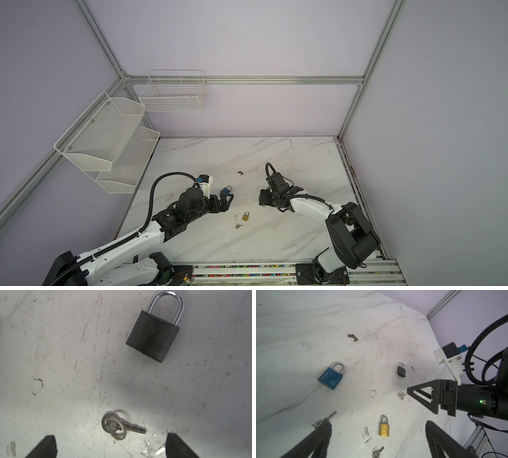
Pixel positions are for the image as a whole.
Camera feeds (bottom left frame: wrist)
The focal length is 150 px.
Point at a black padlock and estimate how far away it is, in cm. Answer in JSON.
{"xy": [152, 337], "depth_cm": 11.4}
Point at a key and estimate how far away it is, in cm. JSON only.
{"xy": [111, 424], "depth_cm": 13.6}
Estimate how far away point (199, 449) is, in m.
0.115
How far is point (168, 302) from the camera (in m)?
0.121
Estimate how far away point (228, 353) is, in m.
0.108
